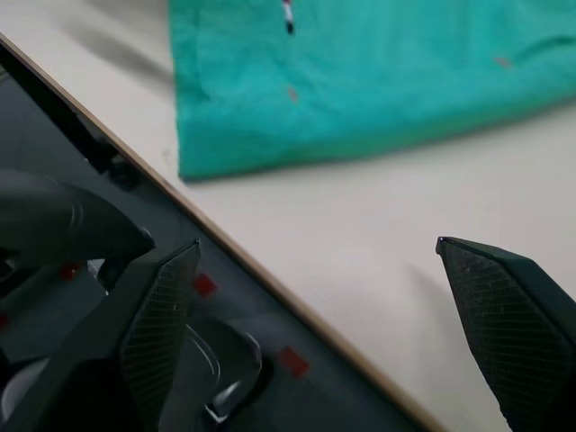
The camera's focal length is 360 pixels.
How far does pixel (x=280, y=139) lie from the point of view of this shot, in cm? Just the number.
14.1
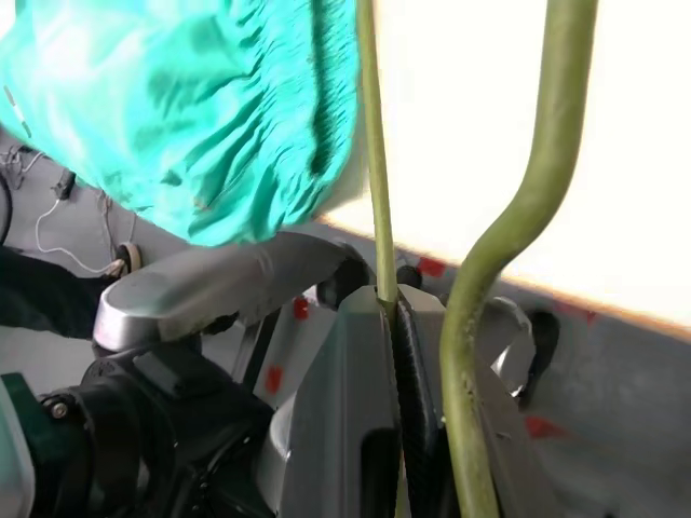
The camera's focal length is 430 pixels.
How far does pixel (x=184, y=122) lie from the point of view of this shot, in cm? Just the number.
16.9
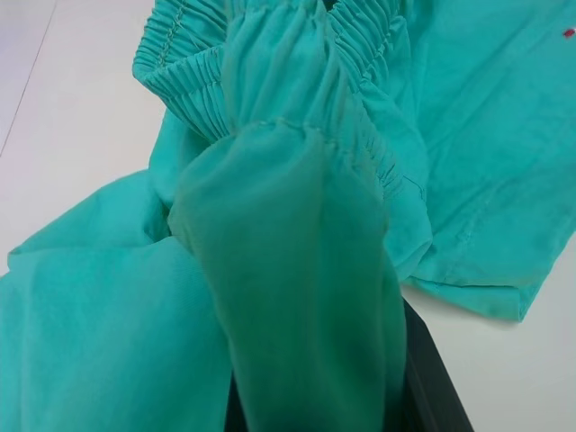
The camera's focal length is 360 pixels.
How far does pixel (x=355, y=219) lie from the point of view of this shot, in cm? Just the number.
6.4
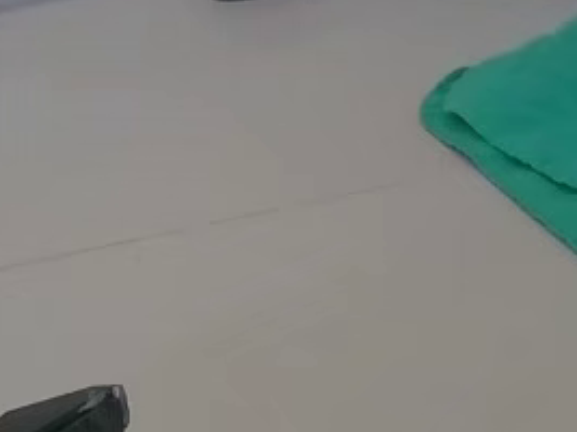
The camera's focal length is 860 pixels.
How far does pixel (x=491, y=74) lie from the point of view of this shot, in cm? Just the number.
32.3
